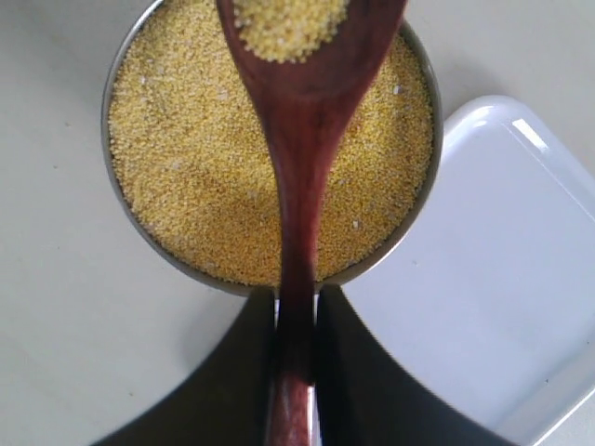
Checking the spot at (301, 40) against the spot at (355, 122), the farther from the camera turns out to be the spot at (355, 122).
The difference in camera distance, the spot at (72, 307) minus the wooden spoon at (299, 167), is 17.6cm.
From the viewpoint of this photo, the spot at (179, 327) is 28.9cm away.
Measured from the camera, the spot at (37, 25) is 25.8cm away.
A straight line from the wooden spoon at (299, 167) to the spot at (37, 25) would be 22.8cm long.
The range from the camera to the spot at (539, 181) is 28.7cm.
